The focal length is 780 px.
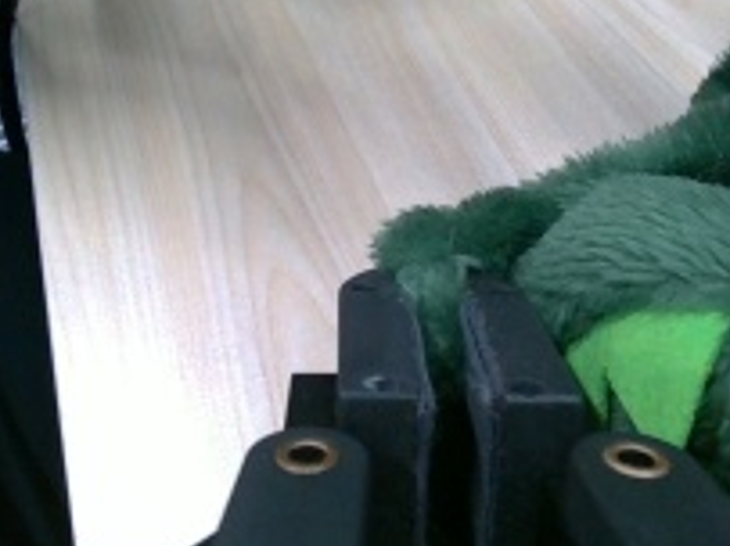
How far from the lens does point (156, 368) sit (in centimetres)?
21.6

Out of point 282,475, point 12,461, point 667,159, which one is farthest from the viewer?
point 12,461

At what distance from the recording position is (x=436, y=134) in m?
0.257

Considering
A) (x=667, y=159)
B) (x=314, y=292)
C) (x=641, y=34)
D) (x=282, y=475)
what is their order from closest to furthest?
(x=282, y=475), (x=667, y=159), (x=314, y=292), (x=641, y=34)

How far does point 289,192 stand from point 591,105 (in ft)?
0.335

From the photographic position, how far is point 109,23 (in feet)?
1.041

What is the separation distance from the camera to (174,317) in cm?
22.6

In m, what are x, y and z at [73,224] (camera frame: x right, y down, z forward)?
(-0.095, -0.016, 0.252)

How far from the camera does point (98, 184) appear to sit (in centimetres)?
26.2

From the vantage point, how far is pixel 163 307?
22.9cm

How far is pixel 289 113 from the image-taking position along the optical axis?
271mm

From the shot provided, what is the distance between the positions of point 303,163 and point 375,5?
0.084 metres

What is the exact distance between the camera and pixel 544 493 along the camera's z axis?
0.073 m

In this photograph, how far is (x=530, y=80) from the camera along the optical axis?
0.266 m

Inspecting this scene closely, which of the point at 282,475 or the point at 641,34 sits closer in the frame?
the point at 282,475

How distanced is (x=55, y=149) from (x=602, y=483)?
255mm

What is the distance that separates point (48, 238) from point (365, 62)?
0.410 ft

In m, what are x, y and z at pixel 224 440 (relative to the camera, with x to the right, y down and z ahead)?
(-0.036, 0.043, 0.201)

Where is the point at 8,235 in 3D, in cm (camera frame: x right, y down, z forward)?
(-16.1, -1.7, 35.0)

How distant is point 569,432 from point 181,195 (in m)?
0.203

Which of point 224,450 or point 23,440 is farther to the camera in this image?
point 23,440

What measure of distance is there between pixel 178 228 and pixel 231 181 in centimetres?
2.4

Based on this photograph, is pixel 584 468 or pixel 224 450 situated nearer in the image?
pixel 584 468
